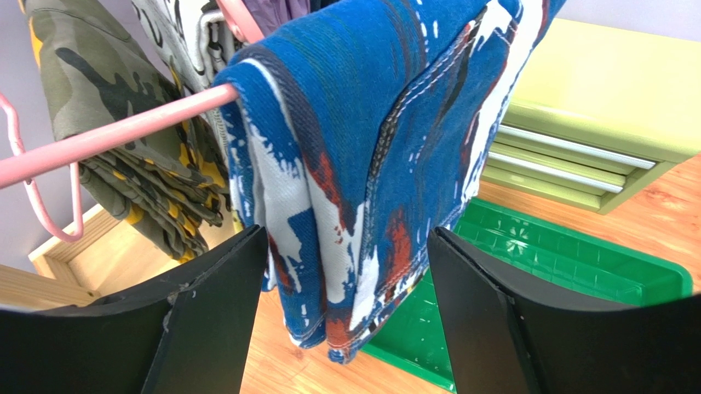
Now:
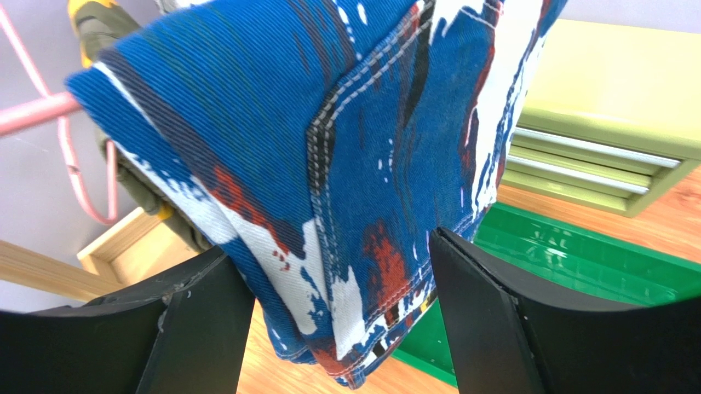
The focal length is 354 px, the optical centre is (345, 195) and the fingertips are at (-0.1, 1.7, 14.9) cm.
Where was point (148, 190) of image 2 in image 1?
[117, 193]
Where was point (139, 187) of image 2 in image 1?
[106, 189]
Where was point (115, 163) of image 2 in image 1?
[76, 165]
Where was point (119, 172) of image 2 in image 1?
[82, 173]
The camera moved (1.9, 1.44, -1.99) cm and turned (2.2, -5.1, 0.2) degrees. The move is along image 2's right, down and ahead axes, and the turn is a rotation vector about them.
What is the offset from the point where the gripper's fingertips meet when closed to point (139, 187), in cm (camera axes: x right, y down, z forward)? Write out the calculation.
Same point in image 1: (106, 189)
Lens distortion: small
Without the rotation = (106, 189) rotated by (-2.2, 5.1, -0.2) degrees = (149, 203)
Parallax in y = 203 - 187 = 16 px
Pixels from centre = 203 - 195 = 8 px
Depth = (focal length * move down - pixels from centre * move ahead) / parallax = (354 * 1.44 - 8 * (-1.99)) / 16 = (509.76 - (-15.92)) / 16 = 525.68 / 16 = 32.9 cm
Right of the camera ~ -19.4 cm
Down from the camera ~ -0.8 cm
From the fingertips = (right, down, depth) - fingertips = (-19.4, -0.8, 32.9) - (-0.1, 1.7, 14.9) = (-19.3, -2.5, 18.0) cm
Would the fingertips close on that exact spot? no
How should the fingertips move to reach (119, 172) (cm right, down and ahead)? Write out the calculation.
Same point in image 1: (82, 173)
Lens distortion: small, but the shift is too small to rely on once the turn is undone
Depth ~ 30.1 cm
Right of the camera ~ -19.5 cm
Down from the camera ~ -2.0 cm
From the fingertips = (right, down, depth) - fingertips = (-19.5, -2.0, 30.1) - (-0.1, 1.7, 14.9) = (-19.4, -3.7, 15.2) cm
Would the fingertips close on that exact spot? no
